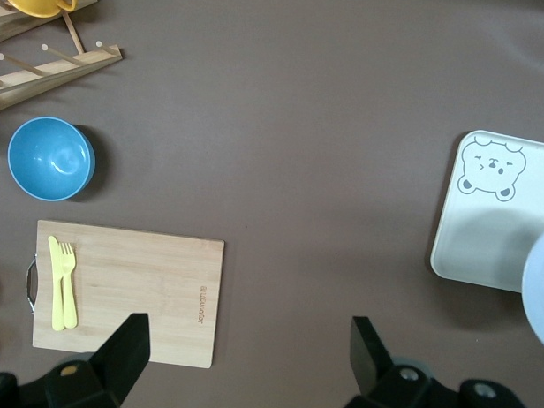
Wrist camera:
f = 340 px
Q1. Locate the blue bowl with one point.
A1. (49,158)

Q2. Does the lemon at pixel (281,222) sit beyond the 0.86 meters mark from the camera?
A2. This image doesn't seem to have a lemon in it.

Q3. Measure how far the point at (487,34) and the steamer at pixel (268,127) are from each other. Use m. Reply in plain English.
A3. I can't see the steamer here.

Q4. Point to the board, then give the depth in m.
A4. (137,299), 0.610 meters

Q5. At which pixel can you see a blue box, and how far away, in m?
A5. This photo doesn't show any blue box.

